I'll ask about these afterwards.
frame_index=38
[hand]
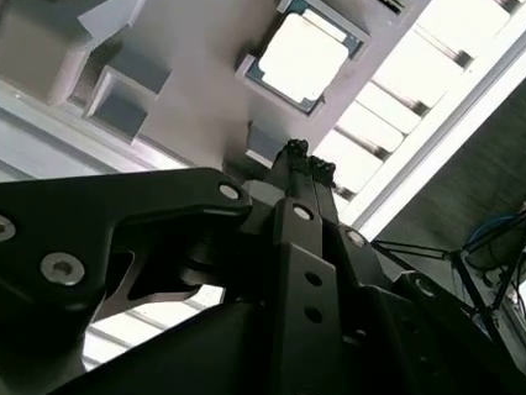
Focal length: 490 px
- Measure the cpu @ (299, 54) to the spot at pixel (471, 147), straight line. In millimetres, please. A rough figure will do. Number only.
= 1101
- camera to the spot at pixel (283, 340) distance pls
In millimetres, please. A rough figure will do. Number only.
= 74
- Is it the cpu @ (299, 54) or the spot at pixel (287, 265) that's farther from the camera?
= cpu @ (299, 54)
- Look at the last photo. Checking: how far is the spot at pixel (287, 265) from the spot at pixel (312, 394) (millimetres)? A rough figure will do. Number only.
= 30
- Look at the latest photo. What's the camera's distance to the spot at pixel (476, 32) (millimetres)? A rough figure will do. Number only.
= 304
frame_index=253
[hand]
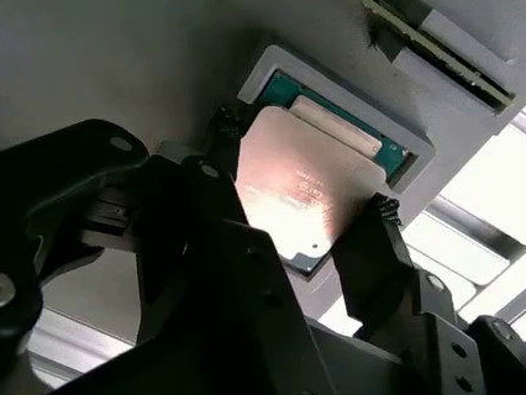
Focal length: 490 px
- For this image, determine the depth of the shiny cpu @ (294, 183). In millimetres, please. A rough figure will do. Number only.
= 146
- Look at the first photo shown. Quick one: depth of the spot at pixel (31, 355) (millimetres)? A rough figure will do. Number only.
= 70
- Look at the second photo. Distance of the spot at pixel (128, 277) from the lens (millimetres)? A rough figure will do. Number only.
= 185
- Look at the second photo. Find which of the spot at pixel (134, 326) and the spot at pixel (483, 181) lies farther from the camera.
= spot at pixel (134, 326)
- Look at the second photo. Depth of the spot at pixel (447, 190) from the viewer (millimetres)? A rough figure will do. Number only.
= 169
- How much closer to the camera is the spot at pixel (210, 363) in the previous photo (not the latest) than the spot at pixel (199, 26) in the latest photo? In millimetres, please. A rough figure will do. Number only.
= 65
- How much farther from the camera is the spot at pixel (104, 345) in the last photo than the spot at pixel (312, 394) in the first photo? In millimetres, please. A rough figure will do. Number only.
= 148
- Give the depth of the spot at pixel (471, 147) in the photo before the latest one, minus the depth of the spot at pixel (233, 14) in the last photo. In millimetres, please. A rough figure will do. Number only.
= 1129
